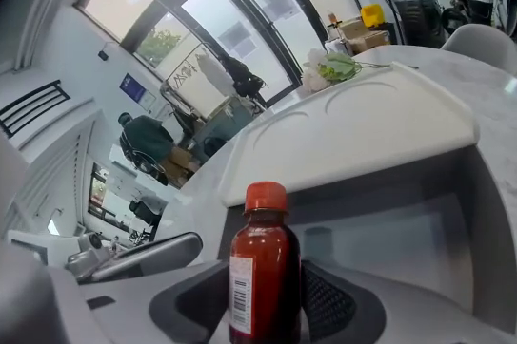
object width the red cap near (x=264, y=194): 0.016 metres
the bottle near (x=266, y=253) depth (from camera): 0.076 metres
